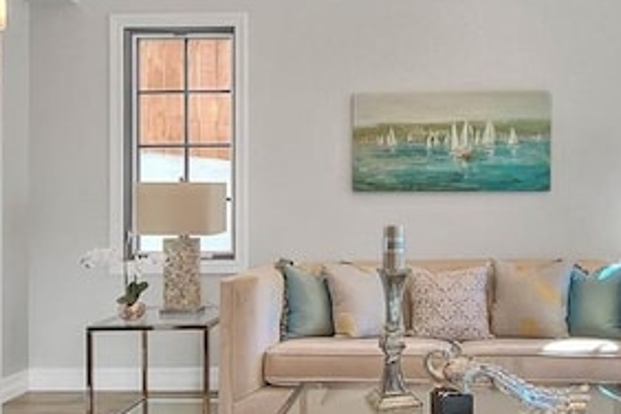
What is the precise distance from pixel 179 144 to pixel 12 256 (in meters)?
1.21

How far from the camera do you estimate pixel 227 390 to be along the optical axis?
11.2 ft

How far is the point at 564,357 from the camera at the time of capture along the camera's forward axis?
3.39 meters

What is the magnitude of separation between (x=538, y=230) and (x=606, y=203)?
44cm

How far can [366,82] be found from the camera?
4442 mm

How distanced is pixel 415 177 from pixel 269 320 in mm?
1360

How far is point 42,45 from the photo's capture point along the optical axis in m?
4.62

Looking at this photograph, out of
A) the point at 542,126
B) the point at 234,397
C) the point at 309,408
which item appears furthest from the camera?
the point at 542,126

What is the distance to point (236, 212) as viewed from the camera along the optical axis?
4.51m

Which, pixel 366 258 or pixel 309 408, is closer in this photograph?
pixel 309 408

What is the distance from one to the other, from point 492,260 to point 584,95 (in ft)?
3.89

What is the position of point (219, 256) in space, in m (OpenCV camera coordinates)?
(-0.56, 0.30, 4.58)

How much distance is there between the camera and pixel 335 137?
4470 mm

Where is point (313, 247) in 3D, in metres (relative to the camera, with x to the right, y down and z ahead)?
(0.03, 0.24, 4.49)

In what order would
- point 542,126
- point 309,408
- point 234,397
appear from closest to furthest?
point 309,408 → point 234,397 → point 542,126

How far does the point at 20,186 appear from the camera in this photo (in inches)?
181

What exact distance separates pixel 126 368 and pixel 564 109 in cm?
310

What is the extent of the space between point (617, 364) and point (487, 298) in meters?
0.76

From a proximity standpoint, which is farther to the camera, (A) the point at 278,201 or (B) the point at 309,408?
(A) the point at 278,201

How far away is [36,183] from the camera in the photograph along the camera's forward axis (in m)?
4.63

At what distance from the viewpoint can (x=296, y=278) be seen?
3.83 meters

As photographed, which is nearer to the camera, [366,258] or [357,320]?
[357,320]

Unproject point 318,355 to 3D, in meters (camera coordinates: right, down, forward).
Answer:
(0.04, 0.69, 3.45)
